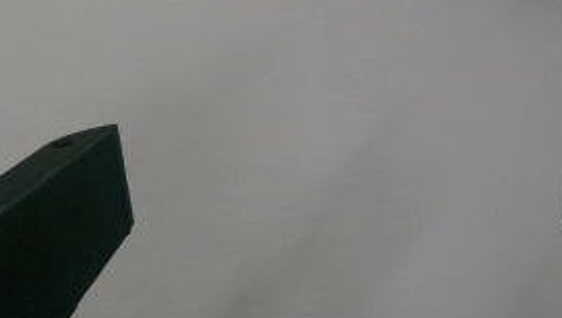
In terms of distance from the camera, does the surface at (x=453, y=249) exceed the surface at (x=1, y=88)? Yes or no?
Answer: no
How far does the surface at (x=489, y=290) lie from the point of view of this shot (cm)? Number only.
Answer: 15.9
What's the distance to the surface at (x=265, y=312) from the camera position (cm)? Number only.
Answer: 15.7
i need the depth for the surface at (x=477, y=160)
Report lengths in cm. Number only.
Answer: 18.6
please estimate depth for the surface at (x=438, y=7)
Report lengths in cm. Number only.
Answer: 22.8
I'd like the distance from the camera to the surface at (x=129, y=253). Report lengths in cm. Number only.
Answer: 16.9
In three-dimensional space, how far apart are the surface at (x=489, y=290) and the surface at (x=438, y=7) (cm)? Number only.
Answer: 14.8
